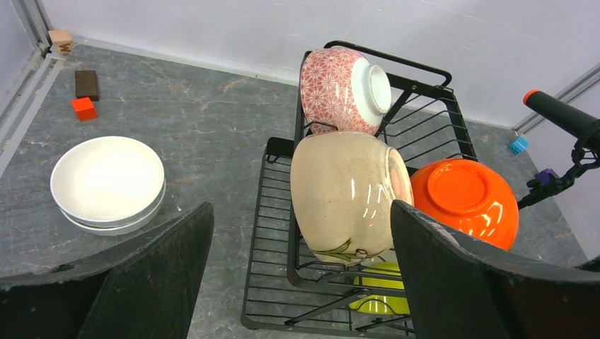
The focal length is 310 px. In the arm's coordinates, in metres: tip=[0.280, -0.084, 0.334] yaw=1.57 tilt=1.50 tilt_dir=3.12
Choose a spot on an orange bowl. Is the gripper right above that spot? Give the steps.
Orange bowl: at (463, 193)
Where the gripper would land: (228, 320)
Error right in the picture ≈ 0.164 m
Error up in the picture ≈ 0.066 m
Picture right, in the arm's axes = (cos(yaw), sin(yaw)) = (cos(1.57), sin(1.57)) = (0.001, 1.000)
Picture up, in the arm's axes = (-sin(yaw), cos(yaw)) = (-1.000, 0.001)
Move = error right × picture right + error up × picture up = 0.164 × (0.001, 1.000) + 0.066 × (-1.000, 0.001) = (-0.066, 0.164) m
Goal = tip + move = (0.280, -0.084) + (-0.066, 0.164) = (0.214, 0.080) m
Length of the move = √((-0.066)² + 0.164²) = 0.177 m
Lined up (within 0.02 m)? 0.177 ≥ 0.02, so no
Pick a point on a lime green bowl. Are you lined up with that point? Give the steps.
Lime green bowl: at (376, 304)
Where the gripper would land: (228, 320)
Error right in the picture ≈ 0.204 m
Error up in the picture ≈ 0.027 m
Picture right, in the arm's axes = (cos(yaw), sin(yaw)) = (cos(1.57), sin(1.57)) = (0.001, 1.000)
Picture up, in the arm's axes = (-sin(yaw), cos(yaw)) = (-1.000, 0.001)
Move = error right × picture right + error up × picture up = 0.204 × (0.001, 1.000) + 0.027 × (-1.000, 0.001) = (-0.027, 0.204) m
Goal = tip + move = (0.280, -0.084) + (-0.027, 0.204) = (0.253, 0.120) m
Length of the move = √((-0.027)² + 0.204²) = 0.206 m
Lined up (within 0.02 m)? 0.206 ≥ 0.02, so no
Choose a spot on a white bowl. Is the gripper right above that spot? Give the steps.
White bowl: at (107, 178)
Where the gripper would land: (228, 320)
Error right in the picture ≈ -0.177 m
Error up in the picture ≈ 0.139 m
Picture right, in the arm's axes = (cos(yaw), sin(yaw)) = (cos(1.57), sin(1.57)) = (0.001, 1.000)
Picture up, in the arm's axes = (-sin(yaw), cos(yaw)) = (-1.000, 0.001)
Move = error right × picture right + error up × picture up = -0.177 × (0.001, 1.000) + 0.139 × (-1.000, 0.001) = (-0.139, -0.177) m
Goal = tip + move = (0.280, -0.084) + (-0.139, -0.177) = (0.141, -0.261) m
Length of the move = √((-0.139)² + (-0.177)²) = 0.225 m
Lined up (within 0.02 m)? 0.225 ≥ 0.02, so no
